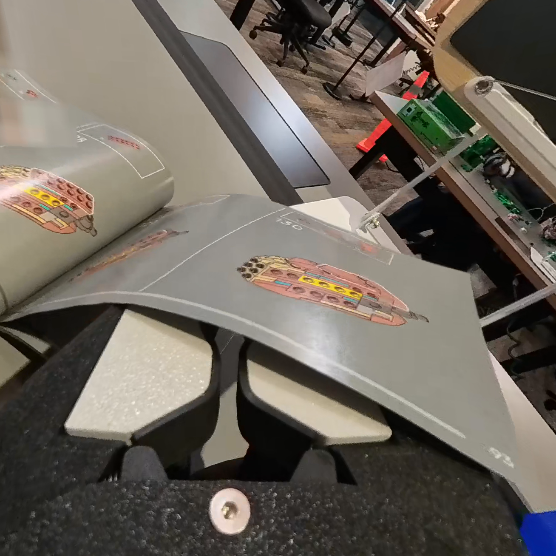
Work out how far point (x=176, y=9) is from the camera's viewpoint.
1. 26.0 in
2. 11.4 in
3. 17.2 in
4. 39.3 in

3

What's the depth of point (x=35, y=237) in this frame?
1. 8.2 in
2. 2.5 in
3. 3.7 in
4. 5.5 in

4

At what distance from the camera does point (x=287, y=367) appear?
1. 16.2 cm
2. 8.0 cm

2

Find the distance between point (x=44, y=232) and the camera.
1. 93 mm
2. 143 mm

2

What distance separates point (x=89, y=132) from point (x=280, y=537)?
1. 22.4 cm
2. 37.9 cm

1

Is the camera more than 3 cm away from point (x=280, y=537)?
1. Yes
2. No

1

